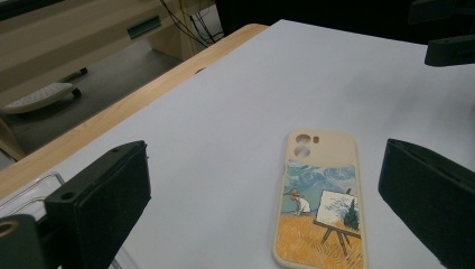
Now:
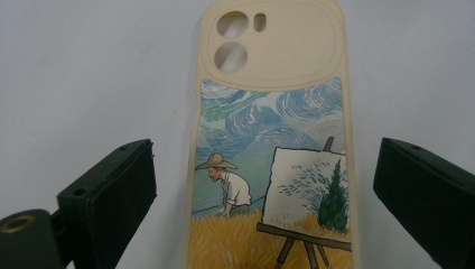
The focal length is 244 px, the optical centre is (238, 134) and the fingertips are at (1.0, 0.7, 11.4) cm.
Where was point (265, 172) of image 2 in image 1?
[317, 199]
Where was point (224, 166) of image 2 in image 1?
[298, 194]
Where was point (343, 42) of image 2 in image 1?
[355, 151]
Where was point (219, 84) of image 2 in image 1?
[296, 161]
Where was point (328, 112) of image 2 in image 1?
[348, 178]
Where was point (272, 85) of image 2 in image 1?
[321, 164]
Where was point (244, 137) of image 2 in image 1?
[308, 184]
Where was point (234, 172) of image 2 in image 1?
[303, 197]
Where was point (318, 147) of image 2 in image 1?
[343, 192]
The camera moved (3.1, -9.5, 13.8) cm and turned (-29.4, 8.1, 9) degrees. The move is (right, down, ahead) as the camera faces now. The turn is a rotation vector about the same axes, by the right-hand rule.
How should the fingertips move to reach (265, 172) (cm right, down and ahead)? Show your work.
Match in image 1: (317, 199)
Lens distortion: small
Corrected for the turn = (317, 199) rotated by (29.4, -8.1, -9) degrees = (279, 61)
Shift in y = 61 - 172 = -111 px
Pixels from centre = 61 - 134 = -73 px
Depth = (focal length * move down - pixels from centre * move ahead) / shift = (244 * (-9.5) - (-73) * 13.8) / (-111) = (-2318 - (-1007.4)) / (-111) = -1310.6 / (-111) = 11.8 cm
Right of the camera = (x - centre x) * depth / focal length = (265 - 238) * 11.8 / 244 = 1.3 cm
Down from the camera = (y - centre y) * depth / focal length = (172 - 134) * 11.8 / 244 = 1.8 cm
Offset = (right, down, depth) - fingertips = (1.3, 1.8, 11.8) - (1.0, 0.7, 11.4) = (0.3, 1.1, 0.4) cm
Would the fingertips close on that exact spot? maybe
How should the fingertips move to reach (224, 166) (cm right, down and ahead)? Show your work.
Match in image 1: (298, 194)
Lens distortion: small
Corrected for the turn = (298, 194) rotated by (29.4, -8.1, -9) degrees = (261, 59)
Shift in y = 59 - 166 = -107 px
Pixels from centre = 59 - 134 = -75 px
Depth = (focal length * move down - pixels from centre * move ahead) / shift = (244 * (-9.5) - (-75) * 13.8) / (-107) = (-2318 - (-1035)) / (-107) = -1283 / (-107) = 12.0 cm
Right of the camera = (x - centre x) * depth / focal length = (224 - 238) * 12.0 / 244 = -0.7 cm
Down from the camera = (y - centre y) * depth / focal length = (166 - 134) * 12.0 / 244 = 1.6 cm
Offset = (right, down, depth) - fingertips = (-0.7, 1.6, 12.0) - (1.0, 0.7, 11.4) = (-1.7, 0.9, 0.6) cm
Would the fingertips close on that exact spot? yes
